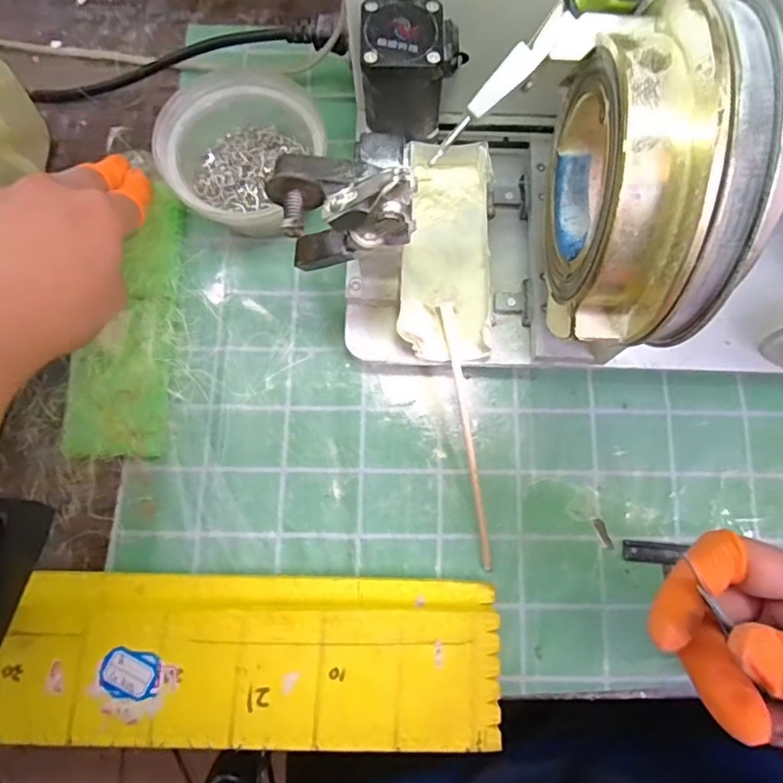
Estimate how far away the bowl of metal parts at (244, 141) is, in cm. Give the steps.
Edges: (151, 150), (327, 150)
True size: about 11.3 cm
Apparent size = 327 - 151 = 176 px
Focal length: about 530 px
Depth = focal length * true size / apparent size = 530 * 11.3 / 176 = 34.0 cm
